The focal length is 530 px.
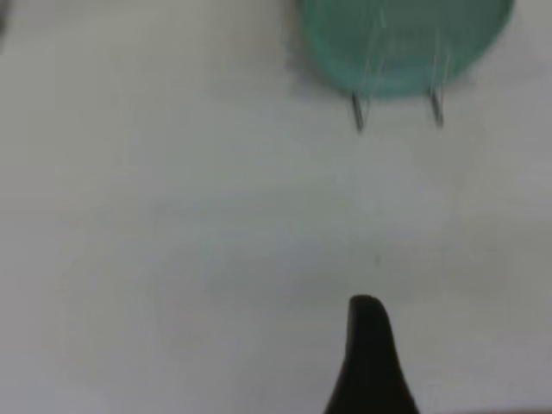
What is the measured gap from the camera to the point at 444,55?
0.558m

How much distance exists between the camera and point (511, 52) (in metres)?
0.604

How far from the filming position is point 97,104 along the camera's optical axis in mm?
595

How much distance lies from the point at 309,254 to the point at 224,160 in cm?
13.8

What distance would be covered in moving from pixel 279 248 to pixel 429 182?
164 millimetres

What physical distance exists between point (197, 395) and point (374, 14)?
0.400 metres

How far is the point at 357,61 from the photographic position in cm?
54.9

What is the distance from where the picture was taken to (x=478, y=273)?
47.5 centimetres

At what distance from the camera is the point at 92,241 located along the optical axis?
0.509m

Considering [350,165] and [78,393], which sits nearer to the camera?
[78,393]

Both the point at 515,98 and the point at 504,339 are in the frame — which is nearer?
the point at 504,339

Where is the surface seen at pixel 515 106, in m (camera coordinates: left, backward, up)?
(-0.248, -0.567, 0.114)

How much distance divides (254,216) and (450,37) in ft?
0.902

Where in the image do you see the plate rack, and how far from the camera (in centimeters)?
(357, 111), 57.5 centimeters

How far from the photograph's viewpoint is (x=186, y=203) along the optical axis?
0.526m

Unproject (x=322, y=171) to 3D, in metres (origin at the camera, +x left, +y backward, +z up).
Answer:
(-0.041, -0.538, 0.043)

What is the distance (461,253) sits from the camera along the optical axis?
1.595ft
